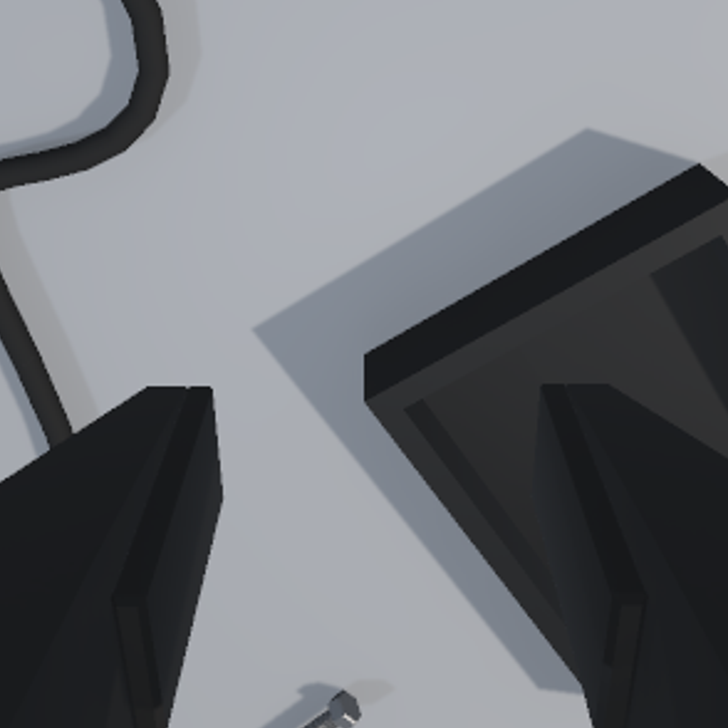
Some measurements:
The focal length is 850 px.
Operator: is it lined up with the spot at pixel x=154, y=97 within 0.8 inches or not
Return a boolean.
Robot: false
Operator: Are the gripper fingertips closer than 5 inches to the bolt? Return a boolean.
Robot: false
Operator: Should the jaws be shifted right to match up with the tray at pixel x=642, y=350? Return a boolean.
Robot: true
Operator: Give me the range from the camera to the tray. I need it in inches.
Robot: 8.4
